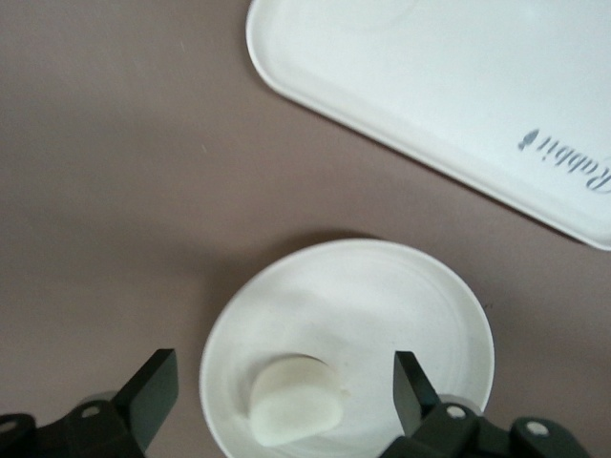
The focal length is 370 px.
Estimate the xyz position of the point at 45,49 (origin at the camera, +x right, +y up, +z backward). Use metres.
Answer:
(-0.148, 0.103, -0.206)

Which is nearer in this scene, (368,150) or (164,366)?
(164,366)

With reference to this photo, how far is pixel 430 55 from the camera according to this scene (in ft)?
0.719

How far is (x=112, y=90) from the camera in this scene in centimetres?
21.4

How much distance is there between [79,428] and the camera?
96 mm

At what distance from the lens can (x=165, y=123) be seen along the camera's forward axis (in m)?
0.221

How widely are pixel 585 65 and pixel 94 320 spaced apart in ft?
1.166

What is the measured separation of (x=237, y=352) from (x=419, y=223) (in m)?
0.151

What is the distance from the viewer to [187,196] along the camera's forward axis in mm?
231

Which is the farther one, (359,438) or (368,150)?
(359,438)

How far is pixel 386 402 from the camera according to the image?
0.270 meters

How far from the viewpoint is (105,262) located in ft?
0.776

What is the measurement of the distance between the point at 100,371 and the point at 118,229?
0.103 m

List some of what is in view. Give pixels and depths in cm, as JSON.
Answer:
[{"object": "bun", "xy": [297, 412], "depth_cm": 24.2}]

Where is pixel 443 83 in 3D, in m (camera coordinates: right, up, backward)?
(0.082, 0.091, -0.224)

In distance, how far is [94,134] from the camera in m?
0.218

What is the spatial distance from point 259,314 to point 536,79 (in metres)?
0.231

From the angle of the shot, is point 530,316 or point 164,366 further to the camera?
point 530,316
